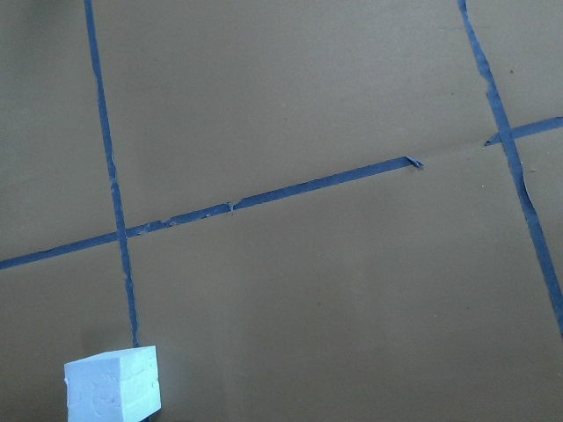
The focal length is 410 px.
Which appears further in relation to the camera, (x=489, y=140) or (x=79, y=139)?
(x=79, y=139)

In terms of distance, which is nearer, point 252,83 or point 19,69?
point 252,83

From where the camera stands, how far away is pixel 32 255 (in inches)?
18.13

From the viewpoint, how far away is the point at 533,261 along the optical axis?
0.350 meters

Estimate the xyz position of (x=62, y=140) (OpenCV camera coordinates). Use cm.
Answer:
(-25.6, -8.1, 47.2)

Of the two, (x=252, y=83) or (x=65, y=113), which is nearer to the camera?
(x=252, y=83)

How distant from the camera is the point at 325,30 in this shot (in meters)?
0.420

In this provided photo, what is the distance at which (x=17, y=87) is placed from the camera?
496 millimetres

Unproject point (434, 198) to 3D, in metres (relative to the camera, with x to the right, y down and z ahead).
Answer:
(0.140, -0.011, 0.375)

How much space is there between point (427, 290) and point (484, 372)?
0.081 m

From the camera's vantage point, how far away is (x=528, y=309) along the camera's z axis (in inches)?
13.64

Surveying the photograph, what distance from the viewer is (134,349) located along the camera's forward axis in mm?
403

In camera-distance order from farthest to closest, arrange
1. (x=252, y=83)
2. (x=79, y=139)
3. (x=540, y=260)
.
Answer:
1. (x=79, y=139)
2. (x=252, y=83)
3. (x=540, y=260)

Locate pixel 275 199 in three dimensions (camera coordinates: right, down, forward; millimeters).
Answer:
(-7, -11, 408)

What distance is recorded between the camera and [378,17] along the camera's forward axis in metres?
0.409

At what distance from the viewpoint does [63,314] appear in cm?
44.2

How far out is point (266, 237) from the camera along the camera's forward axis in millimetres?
405

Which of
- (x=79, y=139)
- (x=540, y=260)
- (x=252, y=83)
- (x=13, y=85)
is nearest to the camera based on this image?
(x=540, y=260)

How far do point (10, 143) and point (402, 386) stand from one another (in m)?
0.510

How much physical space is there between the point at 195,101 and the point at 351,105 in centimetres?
16.7

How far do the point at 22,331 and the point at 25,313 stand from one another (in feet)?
0.064

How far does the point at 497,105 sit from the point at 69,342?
0.493 meters

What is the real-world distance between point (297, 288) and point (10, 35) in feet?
1.575
